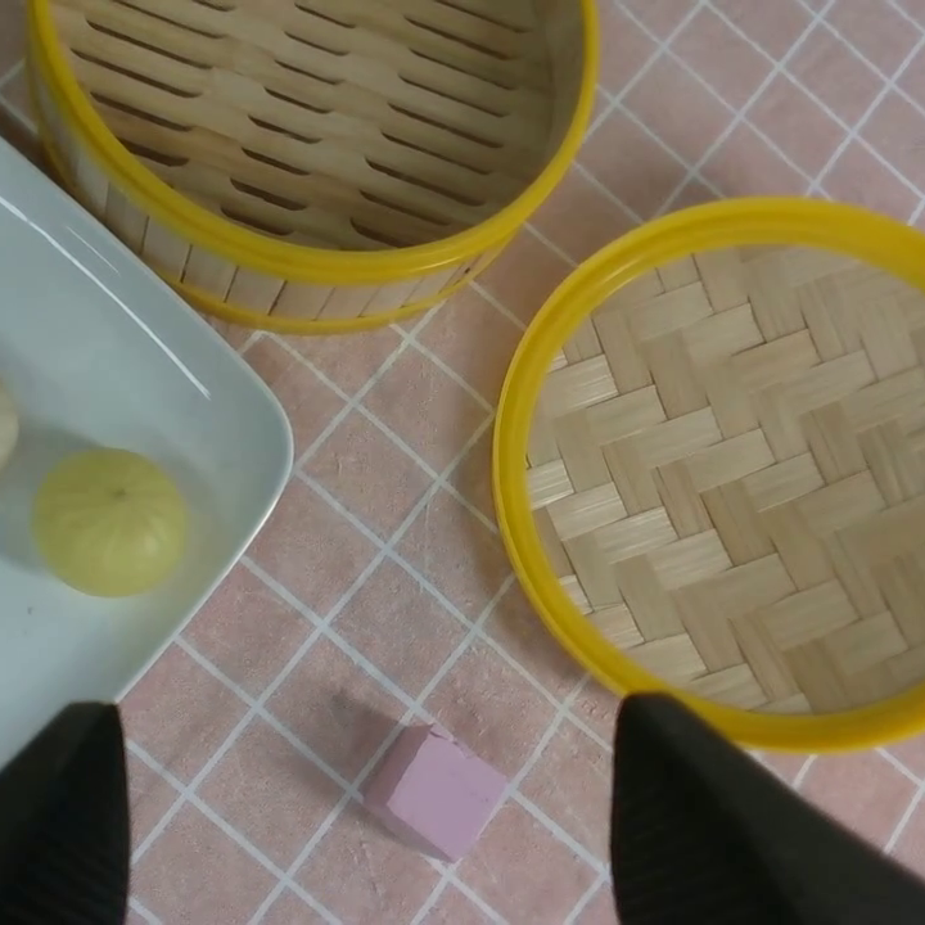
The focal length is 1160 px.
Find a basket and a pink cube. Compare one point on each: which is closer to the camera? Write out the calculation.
Basket: at (314, 145), depth ≈ 47.4 cm
Pink cube: at (433, 792), depth ≈ 41.6 cm
Depths: 41.6 < 47.4
Closer to the camera: pink cube
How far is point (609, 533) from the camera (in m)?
0.485
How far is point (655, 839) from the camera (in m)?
0.104
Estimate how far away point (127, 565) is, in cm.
40.8
